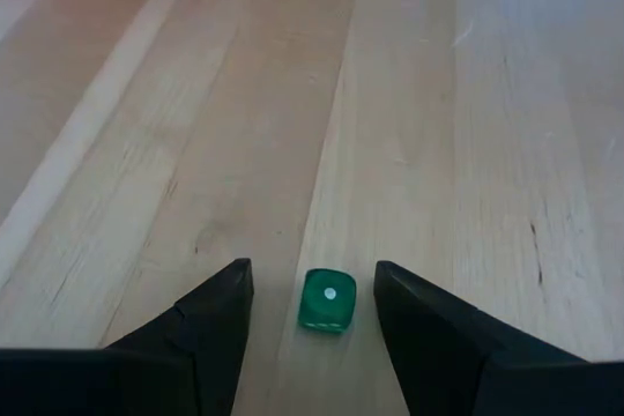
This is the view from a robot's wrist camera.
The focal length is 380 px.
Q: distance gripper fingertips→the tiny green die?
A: 0.011 m
